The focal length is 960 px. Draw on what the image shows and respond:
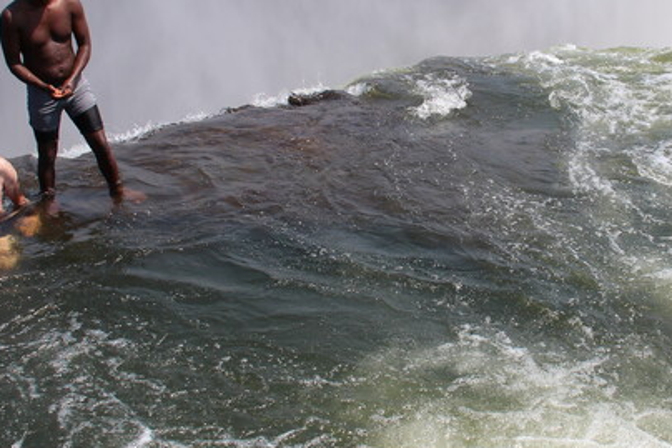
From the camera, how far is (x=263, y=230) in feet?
24.8

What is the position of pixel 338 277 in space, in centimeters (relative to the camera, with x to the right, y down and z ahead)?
(3, 37, 677)

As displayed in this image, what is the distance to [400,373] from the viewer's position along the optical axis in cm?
557

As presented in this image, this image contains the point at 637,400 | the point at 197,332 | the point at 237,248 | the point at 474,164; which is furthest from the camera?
the point at 474,164

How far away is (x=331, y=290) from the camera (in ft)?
21.6

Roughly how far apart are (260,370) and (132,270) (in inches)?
65.8

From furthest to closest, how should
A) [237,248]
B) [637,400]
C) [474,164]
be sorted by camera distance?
[474,164]
[237,248]
[637,400]

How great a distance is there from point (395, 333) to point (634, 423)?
163 cm

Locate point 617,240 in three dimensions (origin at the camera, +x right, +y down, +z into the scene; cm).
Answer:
(213, 13, 704)

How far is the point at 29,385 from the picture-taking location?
5684 mm

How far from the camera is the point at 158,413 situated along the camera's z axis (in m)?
5.33

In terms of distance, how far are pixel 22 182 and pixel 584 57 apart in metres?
7.40

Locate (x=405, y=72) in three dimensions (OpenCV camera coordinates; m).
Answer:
(0.88, -1.92, 12.05)

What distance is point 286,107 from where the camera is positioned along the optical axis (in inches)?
423

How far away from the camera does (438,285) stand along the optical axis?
654 centimetres

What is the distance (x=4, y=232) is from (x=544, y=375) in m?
4.35

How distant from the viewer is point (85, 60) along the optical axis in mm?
7543

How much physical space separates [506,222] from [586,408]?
2.59 meters

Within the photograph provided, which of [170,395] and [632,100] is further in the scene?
[632,100]

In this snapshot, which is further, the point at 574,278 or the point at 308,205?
the point at 308,205

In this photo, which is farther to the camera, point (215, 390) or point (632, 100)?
point (632, 100)

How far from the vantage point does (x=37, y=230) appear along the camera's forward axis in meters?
7.57

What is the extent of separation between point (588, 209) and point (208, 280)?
3.10 metres
